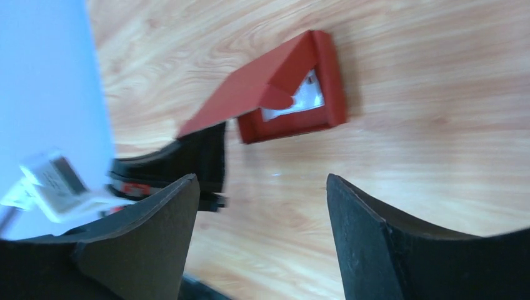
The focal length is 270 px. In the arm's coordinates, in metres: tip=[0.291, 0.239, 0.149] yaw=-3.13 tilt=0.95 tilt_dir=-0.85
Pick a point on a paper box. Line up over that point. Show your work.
Paper box: pixel (252, 97)
Where the gripper would land: (357, 144)
Error right in the picture ≈ -0.026 m
Error up in the picture ≈ 0.045 m
Picture right, in the arm's axes = (cos(yaw), sin(yaw)) = (cos(-3.13), sin(-3.13)) = (-1.000, -0.012)
Picture up, in the arm's axes = (-sin(yaw), cos(yaw)) = (0.012, -1.000)
Move = error right × picture right + error up × picture up = -0.026 × (-1.000, -0.012) + 0.045 × (0.012, -1.000) = (0.027, -0.045) m
Target = tip + move = (0.291, 0.239) + (0.027, -0.045) = (0.318, 0.194) m
Length of the move = √(0.027² + (-0.045)²) = 0.052 m
Lined up to begin with (within 0.02 m)? 0.052 ≥ 0.02, so no
